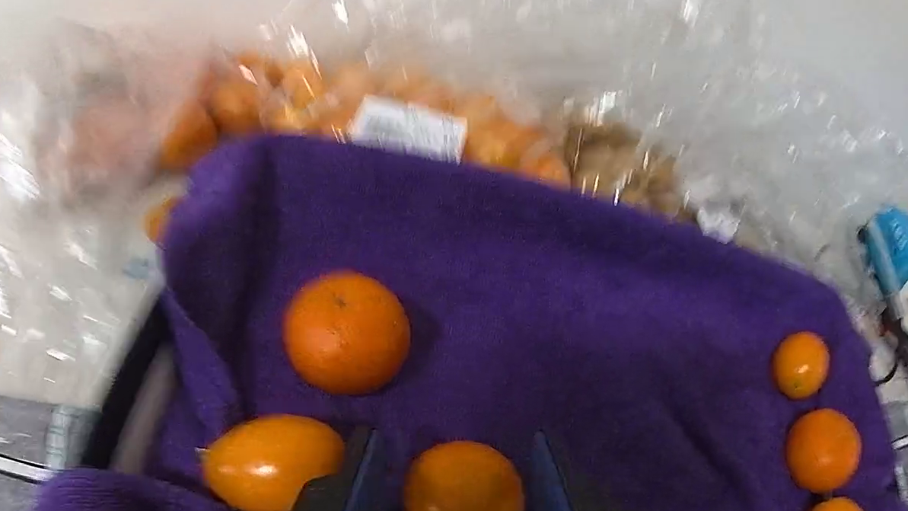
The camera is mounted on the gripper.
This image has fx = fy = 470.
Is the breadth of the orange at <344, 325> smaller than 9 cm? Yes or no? yes
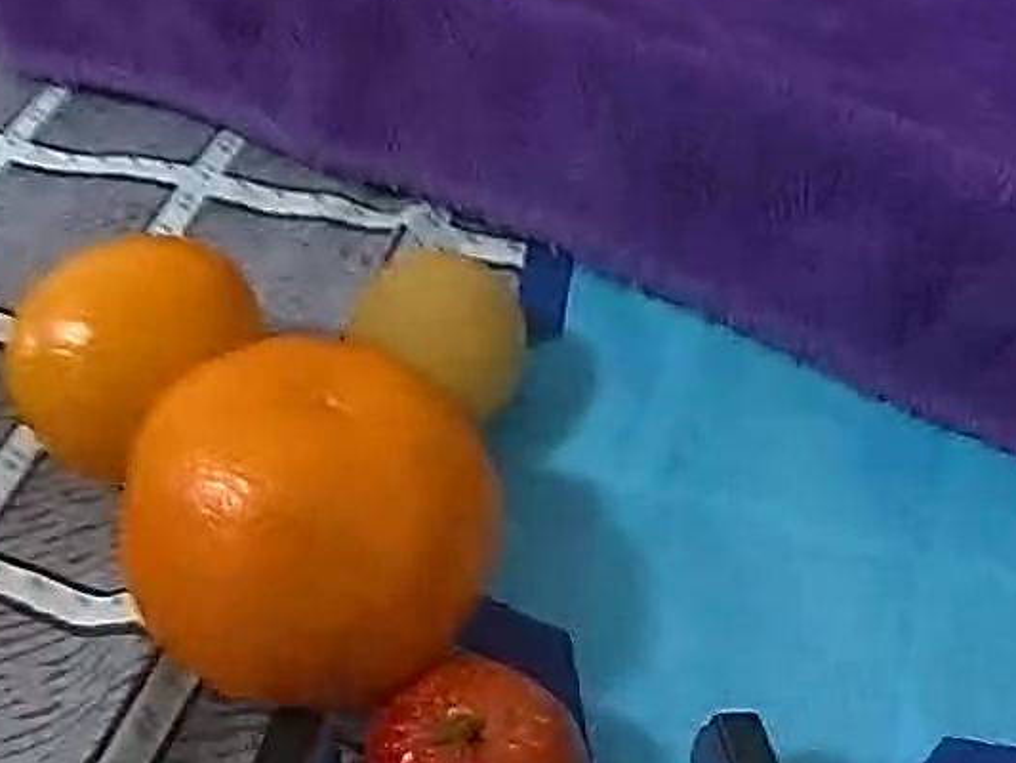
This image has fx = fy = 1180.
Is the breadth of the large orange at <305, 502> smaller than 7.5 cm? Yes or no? yes
